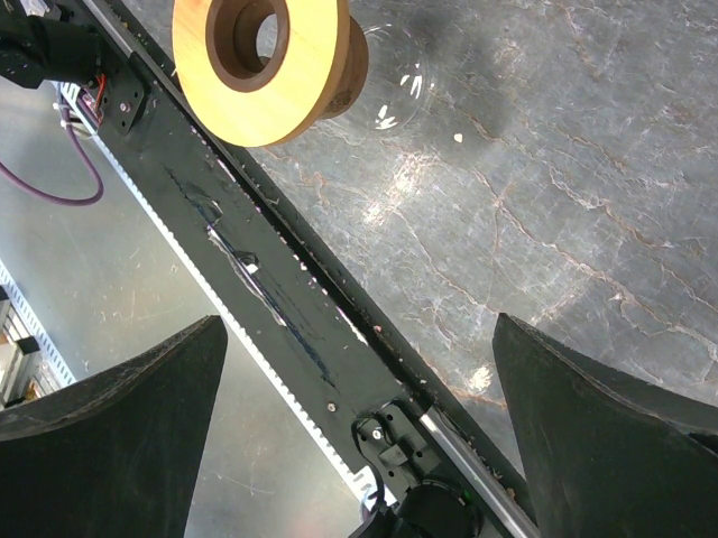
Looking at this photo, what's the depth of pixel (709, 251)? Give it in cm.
29.2 centimeters.

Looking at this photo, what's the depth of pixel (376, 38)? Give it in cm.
37.9 centimeters.

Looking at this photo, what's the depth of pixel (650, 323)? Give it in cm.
31.6 centimeters.

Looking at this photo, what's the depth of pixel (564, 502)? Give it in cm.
9.8 centimeters.

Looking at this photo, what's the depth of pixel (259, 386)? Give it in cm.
52.1 centimeters.

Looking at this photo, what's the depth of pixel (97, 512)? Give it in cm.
7.9 centimeters.

